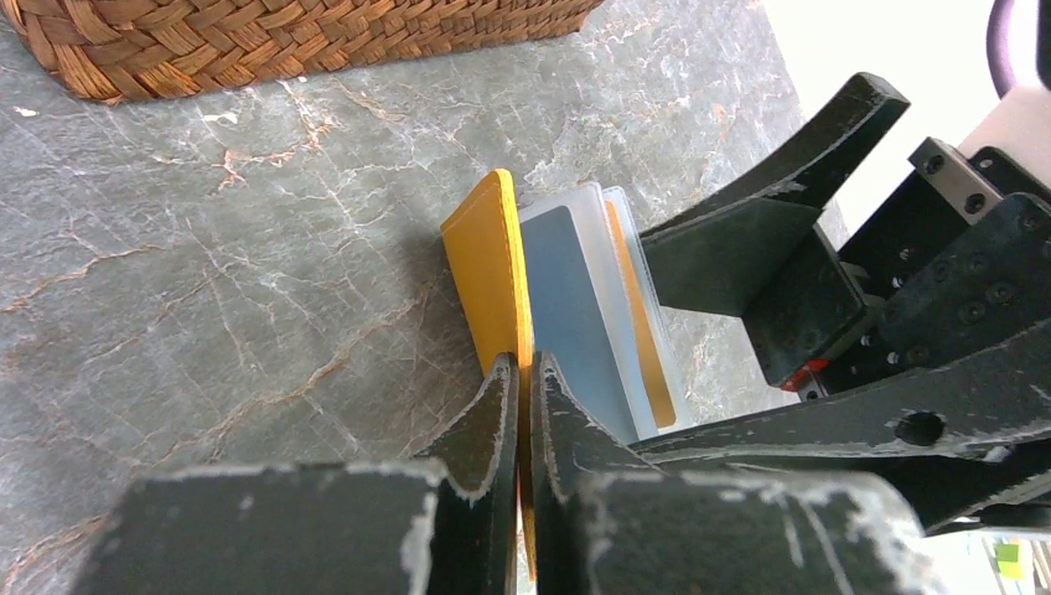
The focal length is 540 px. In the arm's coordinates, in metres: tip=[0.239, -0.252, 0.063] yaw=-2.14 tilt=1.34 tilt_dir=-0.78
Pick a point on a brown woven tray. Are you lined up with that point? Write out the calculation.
Brown woven tray: pixel (125, 48)
Spot straight below the gripper: (422, 396)
Gap right in the image ≈ -0.105 m
Gap up in the image ≈ 0.067 m
Image right, in the arm's axes = (cos(yaw), sin(yaw)) = (cos(-2.14), sin(-2.14)) = (-0.539, -0.842)
Image up, in the arm's axes = (-sin(yaw), cos(yaw)) = (0.842, -0.539)
Move = gap right × image right + gap up × image up = -0.105 × (-0.539, -0.842) + 0.067 × (0.842, -0.539) = (0.113, 0.052) m
New position = tip + move = (0.239, -0.252) + (0.113, 0.052) = (0.352, -0.200) m
Length of the move = √(0.113² + 0.052²) = 0.124 m
Lined up (within 0.02 m)? 0.124 ≥ 0.02, so no
